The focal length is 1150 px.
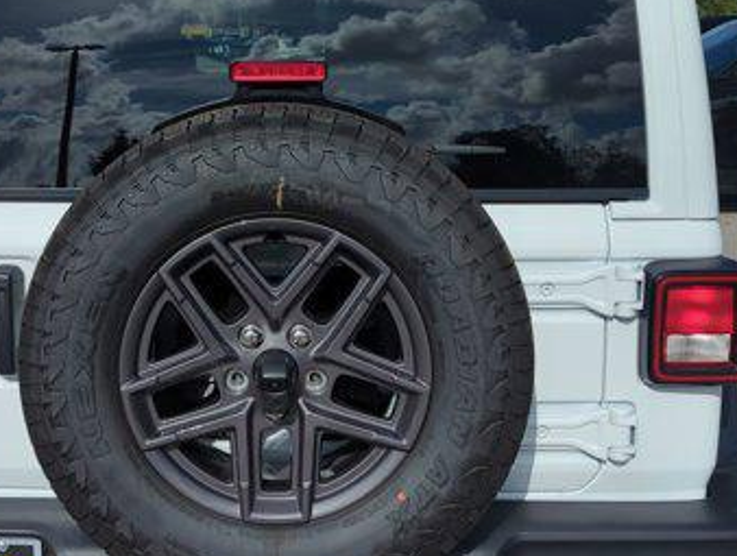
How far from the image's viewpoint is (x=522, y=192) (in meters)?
2.45

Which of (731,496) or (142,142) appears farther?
(731,496)

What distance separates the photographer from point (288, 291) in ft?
7.25

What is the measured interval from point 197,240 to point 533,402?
0.79m

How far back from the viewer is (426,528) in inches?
87.2

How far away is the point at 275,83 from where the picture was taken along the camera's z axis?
7.44ft

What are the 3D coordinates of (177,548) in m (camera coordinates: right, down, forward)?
(-0.36, 0.51, 2.18)

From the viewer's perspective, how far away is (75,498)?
2.18 meters

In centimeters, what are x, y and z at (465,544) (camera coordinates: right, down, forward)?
(20, 55, 244)

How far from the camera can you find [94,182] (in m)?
2.12

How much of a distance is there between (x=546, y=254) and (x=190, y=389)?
792 mm

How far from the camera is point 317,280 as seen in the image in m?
2.21

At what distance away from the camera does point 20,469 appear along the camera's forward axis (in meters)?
2.45

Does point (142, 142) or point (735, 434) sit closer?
point (142, 142)

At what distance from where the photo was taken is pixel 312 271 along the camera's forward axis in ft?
7.20

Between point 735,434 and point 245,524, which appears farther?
point 735,434

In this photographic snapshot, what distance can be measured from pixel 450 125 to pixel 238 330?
64cm

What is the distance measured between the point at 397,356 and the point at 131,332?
0.53 metres

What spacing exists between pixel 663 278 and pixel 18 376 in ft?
4.36

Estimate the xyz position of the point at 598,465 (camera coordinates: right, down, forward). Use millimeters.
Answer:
(493, 403, 2549)

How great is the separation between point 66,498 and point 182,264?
0.50 metres
